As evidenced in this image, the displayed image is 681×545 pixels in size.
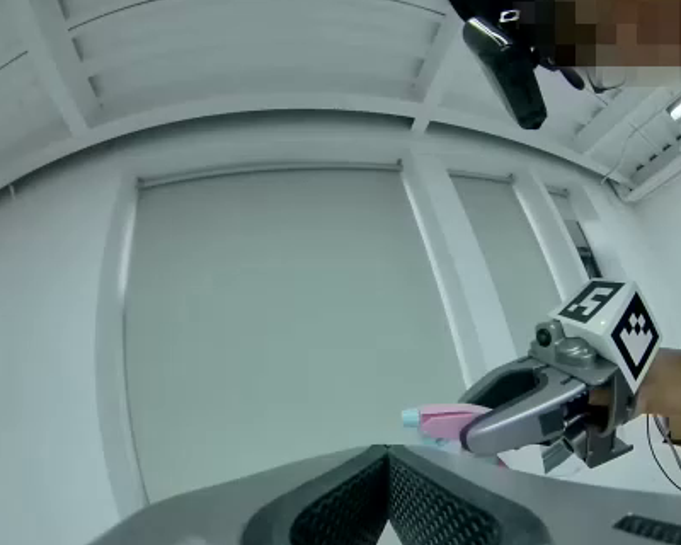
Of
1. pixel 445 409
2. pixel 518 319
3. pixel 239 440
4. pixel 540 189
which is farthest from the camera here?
pixel 540 189

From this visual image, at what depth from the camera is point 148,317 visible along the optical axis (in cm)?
102.0

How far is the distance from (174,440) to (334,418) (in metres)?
0.668

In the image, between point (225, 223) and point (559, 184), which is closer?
point (225, 223)

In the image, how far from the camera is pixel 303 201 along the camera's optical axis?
1367 mm

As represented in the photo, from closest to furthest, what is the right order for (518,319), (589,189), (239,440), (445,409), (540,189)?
(445,409) < (239,440) < (518,319) < (540,189) < (589,189)

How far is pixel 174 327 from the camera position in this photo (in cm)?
101.7

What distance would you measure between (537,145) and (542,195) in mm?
422

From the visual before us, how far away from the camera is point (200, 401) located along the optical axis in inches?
35.53

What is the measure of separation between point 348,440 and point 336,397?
184 mm

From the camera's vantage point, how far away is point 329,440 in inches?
35.05

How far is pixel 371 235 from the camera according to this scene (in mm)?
1329

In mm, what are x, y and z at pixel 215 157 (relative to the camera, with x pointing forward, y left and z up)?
(1322, 668, 623)

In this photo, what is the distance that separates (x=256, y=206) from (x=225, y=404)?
93.8cm

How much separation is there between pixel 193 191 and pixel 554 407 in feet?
5.292

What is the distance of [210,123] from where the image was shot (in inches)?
50.85

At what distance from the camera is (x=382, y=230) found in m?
1.353

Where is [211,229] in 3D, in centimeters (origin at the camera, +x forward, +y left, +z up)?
(123.7, 62.6, 22.4)

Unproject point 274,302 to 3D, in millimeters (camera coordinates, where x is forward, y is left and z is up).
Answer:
(1118, 287, -125)

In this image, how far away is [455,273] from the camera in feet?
3.754

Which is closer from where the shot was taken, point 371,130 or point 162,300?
point 162,300

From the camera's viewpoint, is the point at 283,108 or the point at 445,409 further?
the point at 283,108

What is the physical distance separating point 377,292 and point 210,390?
84.3cm
